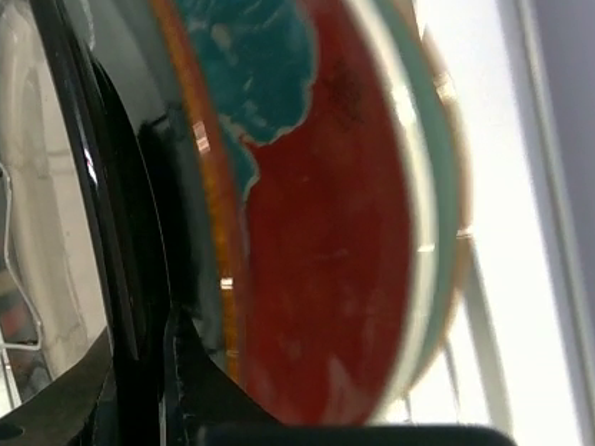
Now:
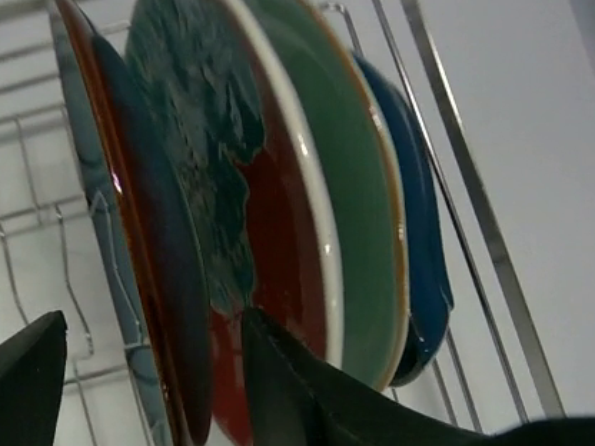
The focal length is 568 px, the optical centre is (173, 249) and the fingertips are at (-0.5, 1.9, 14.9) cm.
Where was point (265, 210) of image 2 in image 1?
[285, 198]
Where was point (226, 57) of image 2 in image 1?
[266, 14]
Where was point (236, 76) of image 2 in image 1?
[275, 38]
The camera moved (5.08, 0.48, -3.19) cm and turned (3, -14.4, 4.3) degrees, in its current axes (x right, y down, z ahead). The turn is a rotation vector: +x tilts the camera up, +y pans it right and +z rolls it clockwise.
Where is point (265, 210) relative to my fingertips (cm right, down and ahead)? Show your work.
Same point in image 1: (285, 198)
Lens distortion: small
Corrected for the turn = (285, 198) rotated by (-3, 14.4, -4.3) degrees = (440, 210)
Parallax in x = 440 - 265 = 175 px
Pixels from centre = 440 - 173 = 267 px
Depth = (focal length * move right - pixels from centre * move ahead) / parallax = (568 * 5.08 - 267 * (-3.19)) / 175 = (2885.44 - (-851.73)) / 175 = 3737.17 / 175 = 21.4 cm
Right of the camera = (x - centre x) * depth / focal length = (265 - 173) * 21.4 / 568 = 3.5 cm
Down from the camera = (y - centre y) * depth / focal length = (210 - 249) * 21.4 / 568 = -1.5 cm
From the fingertips = (right, down, depth) - fingertips = (3.5, -1.5, 21.4) - (-0.5, 1.9, 14.9) = (4.0, -3.4, 6.5) cm
Between the fingers? no
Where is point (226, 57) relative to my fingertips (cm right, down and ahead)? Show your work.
Same point in image 1: (266, 14)
Lens distortion: small
Corrected for the turn = (266, 14) rotated by (-3, 14.4, -4.3) degrees = (400, 21)
Parallax in x = 400 - 226 = 174 px
Pixels from centre = 400 - 173 = 227 px
Depth = (focal length * move right - pixels from centre * move ahead) / parallax = (568 * 5.08 - 227 * (-3.19)) / 174 = (2885.44 - (-724.13)) / 174 = 3609.57 / 174 = 20.7 cm
Right of the camera = (x - centre x) * depth / focal length = (226 - 173) * 20.7 / 568 = 1.9 cm
Down from the camera = (y - centre y) * depth / focal length = (57 - 249) * 20.7 / 568 = -7.0 cm
From the fingertips = (right, down, depth) - fingertips = (1.9, -7.0, 20.7) - (-0.5, 1.9, 14.9) = (2.4, -8.9, 5.8) cm
Between the fingers? no
